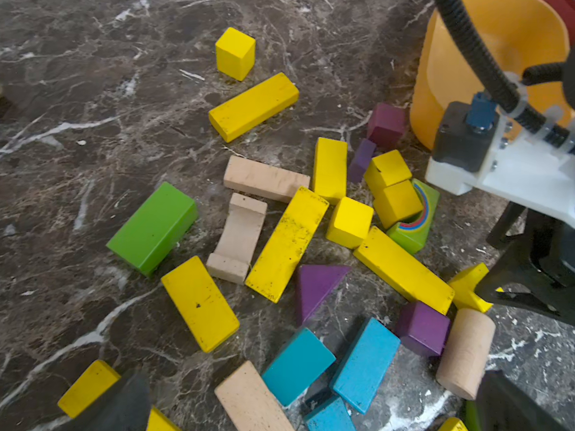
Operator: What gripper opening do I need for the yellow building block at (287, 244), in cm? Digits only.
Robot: 3.0
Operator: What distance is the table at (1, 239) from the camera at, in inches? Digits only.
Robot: 9.6
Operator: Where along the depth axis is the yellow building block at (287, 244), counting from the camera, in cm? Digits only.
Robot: 26.8
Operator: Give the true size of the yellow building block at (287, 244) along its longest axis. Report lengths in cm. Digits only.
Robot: 8.9
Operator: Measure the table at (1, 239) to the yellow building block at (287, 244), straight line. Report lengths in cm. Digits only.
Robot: 21.3
